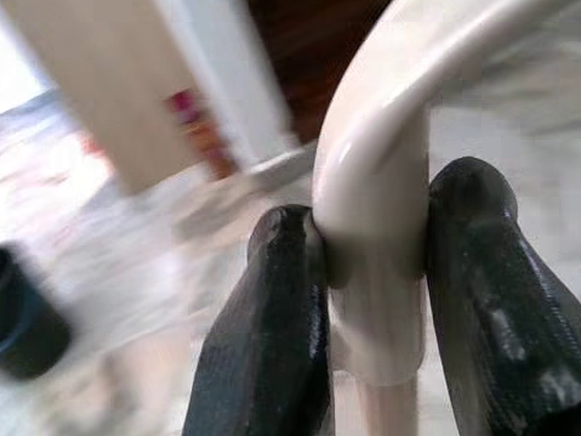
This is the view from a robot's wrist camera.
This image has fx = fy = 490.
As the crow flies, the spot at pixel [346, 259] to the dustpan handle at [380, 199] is 1.6 centimeters.
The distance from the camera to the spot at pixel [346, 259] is 8.8 centimeters.
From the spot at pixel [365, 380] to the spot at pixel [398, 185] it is 6.1 centimeters.
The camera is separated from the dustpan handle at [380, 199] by 7.7 centimeters.
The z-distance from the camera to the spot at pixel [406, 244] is 8.6 centimeters.
